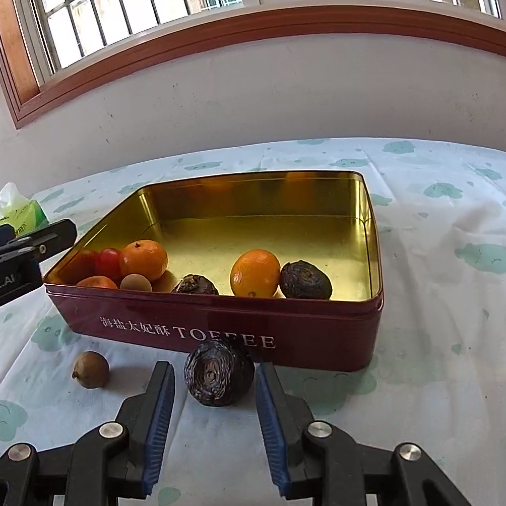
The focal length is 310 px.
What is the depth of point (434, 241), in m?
0.223
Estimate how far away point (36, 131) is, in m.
0.762
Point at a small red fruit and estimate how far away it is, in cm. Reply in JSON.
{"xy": [107, 262], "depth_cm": 27.1}
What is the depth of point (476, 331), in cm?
14.7
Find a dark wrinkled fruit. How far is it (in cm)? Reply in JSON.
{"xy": [218, 372], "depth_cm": 15.4}
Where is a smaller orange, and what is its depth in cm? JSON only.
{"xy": [255, 271], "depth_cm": 20.3}
